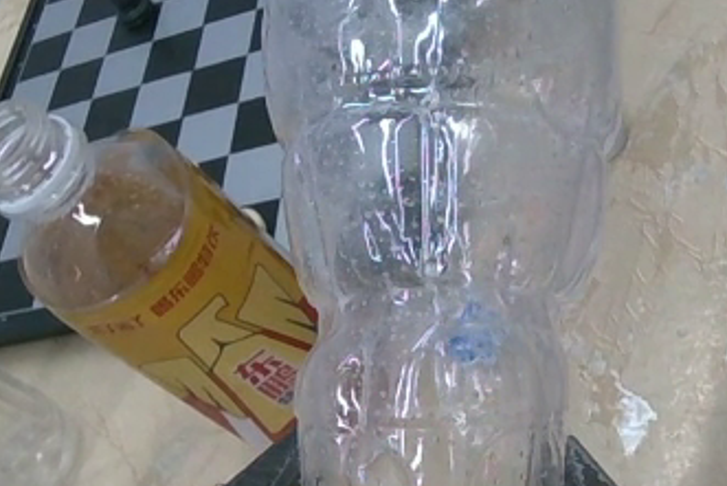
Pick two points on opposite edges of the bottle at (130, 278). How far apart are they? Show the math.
True size ≈ 6.1 cm
Opposite edges: (83, 335), (212, 182)
Apparent size = sqrt((212 - 83)^2 + (335 - 182)^2) = 200 px
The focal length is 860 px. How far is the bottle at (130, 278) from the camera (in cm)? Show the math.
Depth = focal length * true size / apparent size = 860 * 6.1 / 200 = 26.2 cm
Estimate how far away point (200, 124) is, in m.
0.460
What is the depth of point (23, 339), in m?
0.437
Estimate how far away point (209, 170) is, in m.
0.441
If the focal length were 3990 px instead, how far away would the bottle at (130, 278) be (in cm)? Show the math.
Depth = focal length * true size / apparent size = 3990 * 6.1 / 200 = 121.7 cm
